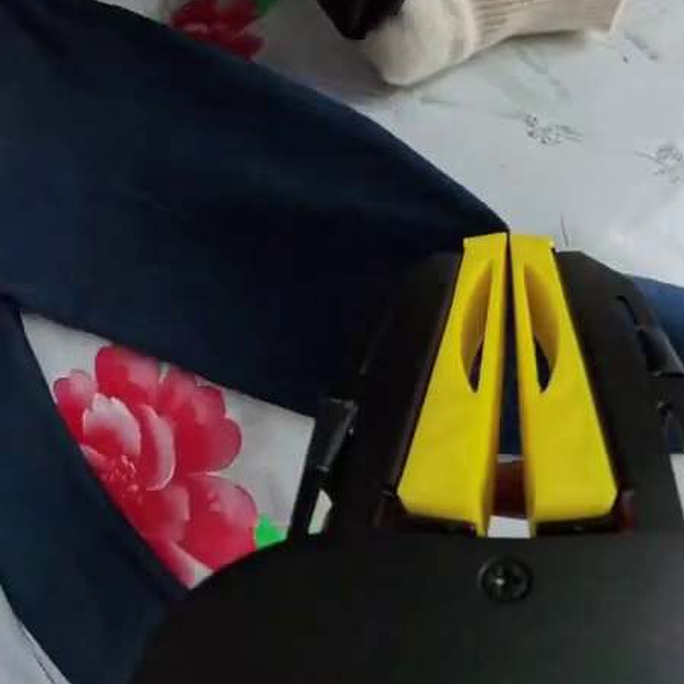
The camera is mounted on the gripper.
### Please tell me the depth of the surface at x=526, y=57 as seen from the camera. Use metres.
Its depth is about 0.255m.

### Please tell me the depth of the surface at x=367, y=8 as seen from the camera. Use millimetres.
Around 206mm.

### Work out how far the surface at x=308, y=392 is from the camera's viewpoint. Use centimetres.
27.1cm or so.

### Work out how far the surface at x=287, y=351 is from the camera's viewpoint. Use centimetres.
It's about 27.0cm away.

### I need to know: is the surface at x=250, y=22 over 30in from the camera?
no

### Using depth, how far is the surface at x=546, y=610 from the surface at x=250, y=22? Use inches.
About 16.3in.

